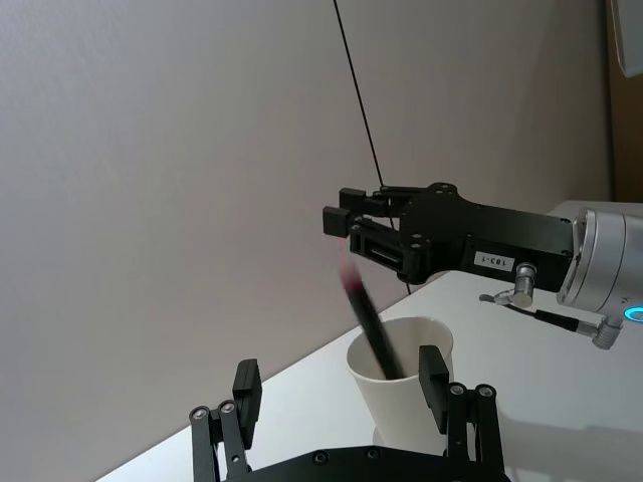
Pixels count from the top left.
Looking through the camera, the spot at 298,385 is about 48.8 cm away.
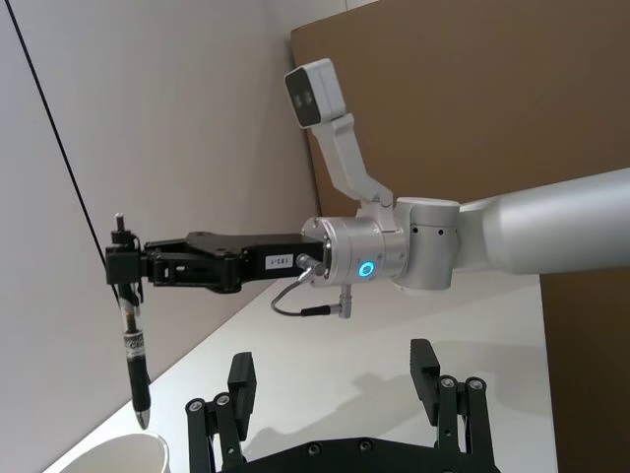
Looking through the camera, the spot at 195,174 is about 64.0 cm away.
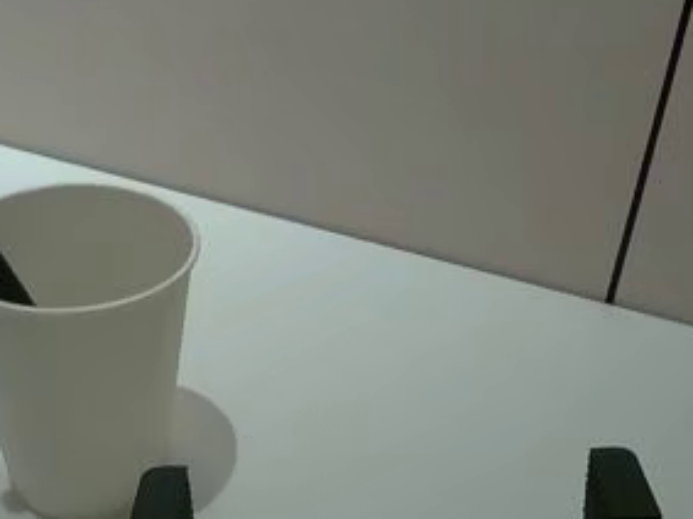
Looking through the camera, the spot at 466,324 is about 52.6 cm away.
